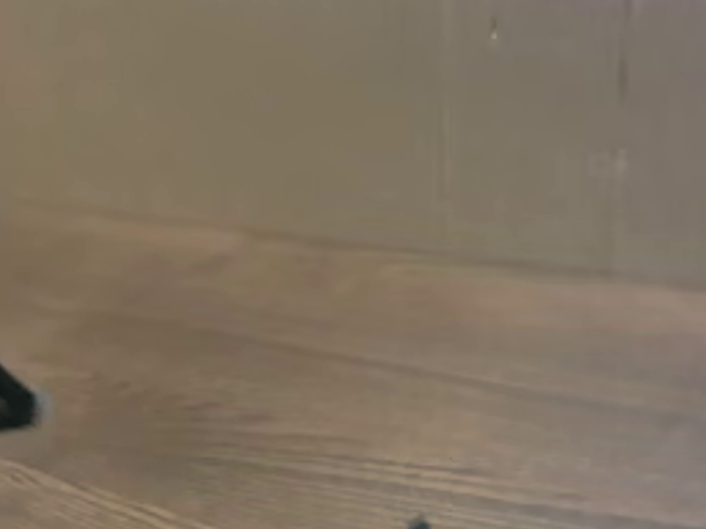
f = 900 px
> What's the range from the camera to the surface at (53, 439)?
75.4 cm
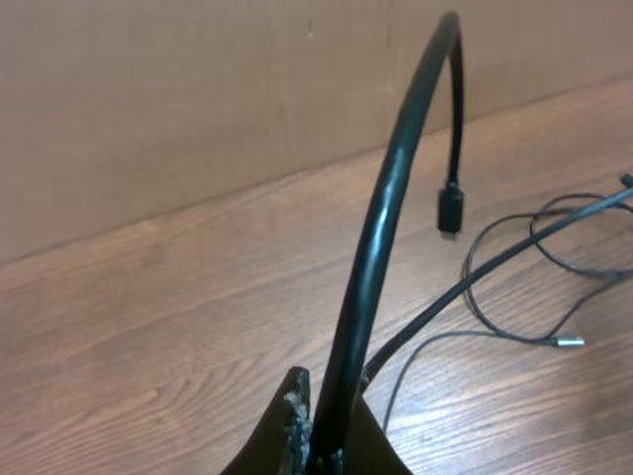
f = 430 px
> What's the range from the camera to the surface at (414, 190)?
63.1 cm
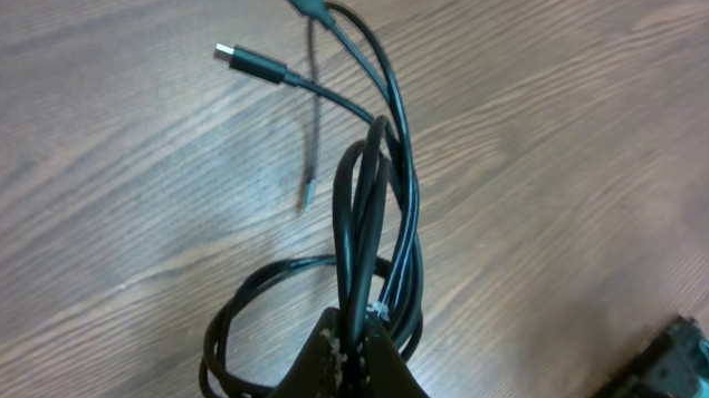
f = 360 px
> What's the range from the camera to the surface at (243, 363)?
31.8 cm
